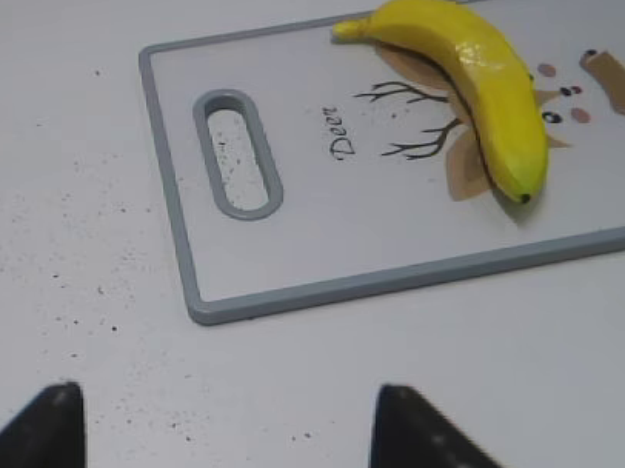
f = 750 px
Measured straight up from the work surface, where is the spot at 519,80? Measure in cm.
3.8 cm

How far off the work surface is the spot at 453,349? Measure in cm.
0.0 cm

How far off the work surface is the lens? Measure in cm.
32.9 cm

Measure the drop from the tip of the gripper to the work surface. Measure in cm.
21.4 cm

